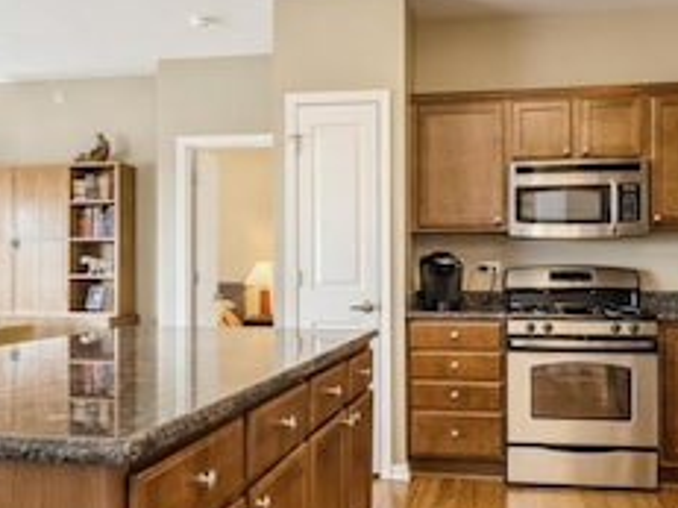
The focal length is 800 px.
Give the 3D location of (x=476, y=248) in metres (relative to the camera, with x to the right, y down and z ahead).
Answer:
(0.86, -0.02, 4.94)

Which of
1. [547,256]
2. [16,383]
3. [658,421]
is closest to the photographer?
[16,383]

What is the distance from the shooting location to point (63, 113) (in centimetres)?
677

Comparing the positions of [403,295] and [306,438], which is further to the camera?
[403,295]

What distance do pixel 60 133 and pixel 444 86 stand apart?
3470 mm

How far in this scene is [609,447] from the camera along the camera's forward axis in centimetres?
414

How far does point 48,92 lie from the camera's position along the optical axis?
6809mm

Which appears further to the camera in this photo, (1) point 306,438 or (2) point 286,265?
(2) point 286,265

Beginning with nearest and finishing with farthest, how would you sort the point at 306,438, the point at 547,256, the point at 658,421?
1. the point at 306,438
2. the point at 658,421
3. the point at 547,256

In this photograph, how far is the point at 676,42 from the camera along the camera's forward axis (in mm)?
4781

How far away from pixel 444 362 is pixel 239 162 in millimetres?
5752

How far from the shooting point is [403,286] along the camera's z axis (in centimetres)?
439

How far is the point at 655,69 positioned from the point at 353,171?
1957 millimetres

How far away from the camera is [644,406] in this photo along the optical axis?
412 cm

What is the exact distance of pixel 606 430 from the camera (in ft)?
13.6

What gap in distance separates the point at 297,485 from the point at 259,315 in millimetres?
6537

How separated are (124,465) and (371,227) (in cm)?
337

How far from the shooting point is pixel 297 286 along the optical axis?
4499mm

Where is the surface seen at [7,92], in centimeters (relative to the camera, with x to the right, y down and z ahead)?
(-283, -136, 690)

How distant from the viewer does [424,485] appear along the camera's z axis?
165 inches

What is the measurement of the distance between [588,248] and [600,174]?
1.79ft

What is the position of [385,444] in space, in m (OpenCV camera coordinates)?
(0.26, 1.06, 4.33)

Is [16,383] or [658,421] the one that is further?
[658,421]
